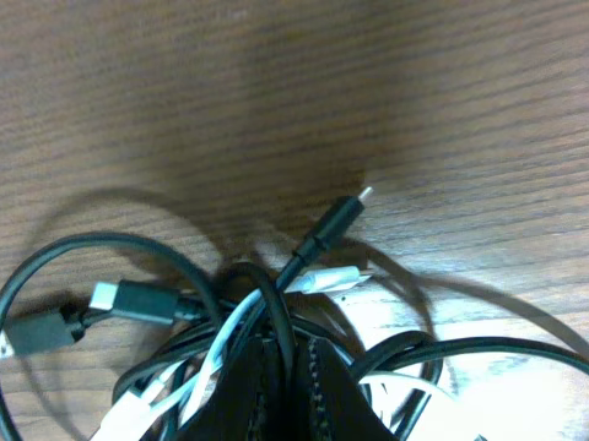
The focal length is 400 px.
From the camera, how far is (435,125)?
12.0 cm

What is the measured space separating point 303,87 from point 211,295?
7.2 cm

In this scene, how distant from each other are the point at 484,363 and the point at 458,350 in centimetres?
2.3

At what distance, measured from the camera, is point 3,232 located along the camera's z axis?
0.466ft

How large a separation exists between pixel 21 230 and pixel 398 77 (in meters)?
0.139

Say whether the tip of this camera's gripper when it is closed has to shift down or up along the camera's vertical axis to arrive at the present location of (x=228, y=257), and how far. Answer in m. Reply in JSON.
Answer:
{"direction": "up", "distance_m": 0.021}

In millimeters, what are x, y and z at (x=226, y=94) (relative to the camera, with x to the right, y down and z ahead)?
(-21, -39, 124)

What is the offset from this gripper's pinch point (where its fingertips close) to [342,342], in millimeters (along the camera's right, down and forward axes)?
(19, 8, 42)

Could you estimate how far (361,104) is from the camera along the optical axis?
0.398 feet

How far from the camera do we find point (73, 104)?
13.0 cm

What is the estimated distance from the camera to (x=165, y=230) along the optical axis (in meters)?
0.136

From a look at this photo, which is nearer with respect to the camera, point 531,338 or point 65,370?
point 531,338

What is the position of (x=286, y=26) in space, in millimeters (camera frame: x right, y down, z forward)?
(-2, -58, 119)

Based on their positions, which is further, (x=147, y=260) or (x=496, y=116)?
(x=147, y=260)

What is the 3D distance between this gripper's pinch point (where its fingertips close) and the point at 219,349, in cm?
3.1

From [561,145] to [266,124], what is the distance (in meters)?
0.088

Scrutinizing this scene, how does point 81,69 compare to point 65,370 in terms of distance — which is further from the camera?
point 65,370

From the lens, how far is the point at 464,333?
0.436 ft

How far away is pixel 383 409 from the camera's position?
13.4 centimetres

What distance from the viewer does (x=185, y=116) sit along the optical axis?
0.127 metres

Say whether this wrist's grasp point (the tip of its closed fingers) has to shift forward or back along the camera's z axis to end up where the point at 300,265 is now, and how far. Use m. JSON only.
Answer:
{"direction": "forward", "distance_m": 0.029}

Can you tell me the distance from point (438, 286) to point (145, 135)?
0.108 meters

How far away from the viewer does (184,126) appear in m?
0.128

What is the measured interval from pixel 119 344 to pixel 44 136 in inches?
3.09

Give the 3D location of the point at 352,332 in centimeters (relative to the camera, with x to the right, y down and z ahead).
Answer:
(2.0, 3.8, 13.7)
